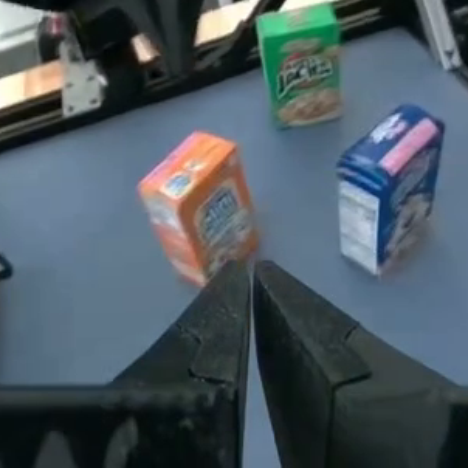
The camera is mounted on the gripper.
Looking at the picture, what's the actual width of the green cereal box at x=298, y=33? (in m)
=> 0.073
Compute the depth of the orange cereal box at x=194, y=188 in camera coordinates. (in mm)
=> 361
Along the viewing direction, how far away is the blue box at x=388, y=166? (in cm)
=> 33.2
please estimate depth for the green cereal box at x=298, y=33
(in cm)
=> 46.8
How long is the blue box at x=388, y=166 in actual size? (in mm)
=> 130
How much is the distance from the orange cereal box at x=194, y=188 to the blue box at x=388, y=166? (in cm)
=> 13.3
